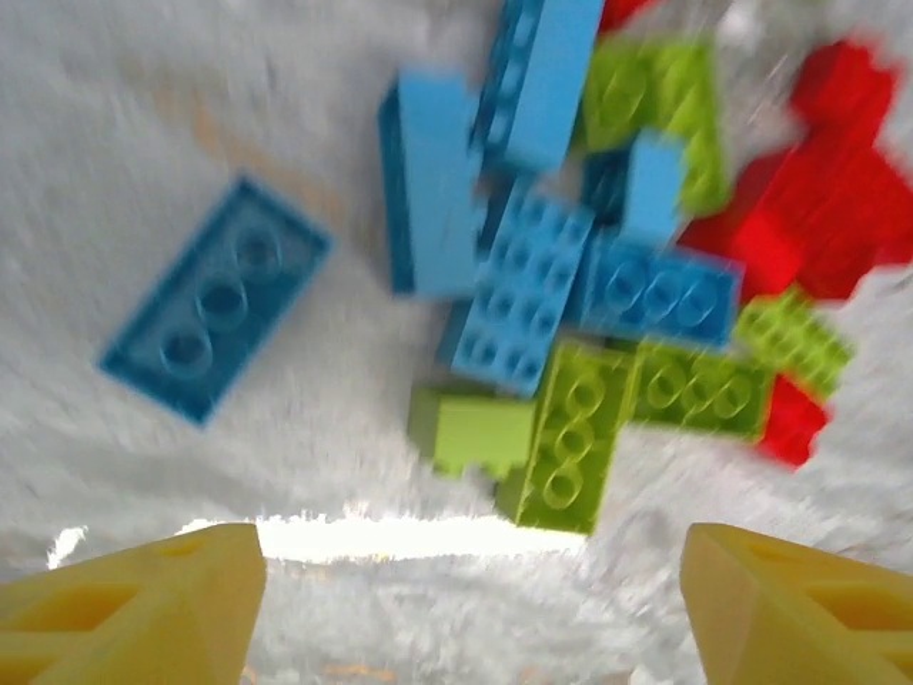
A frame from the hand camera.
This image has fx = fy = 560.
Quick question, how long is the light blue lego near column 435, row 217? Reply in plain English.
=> It's 6.3 centimeters long.
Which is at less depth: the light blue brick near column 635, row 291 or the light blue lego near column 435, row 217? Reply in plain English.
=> That would be the light blue lego.
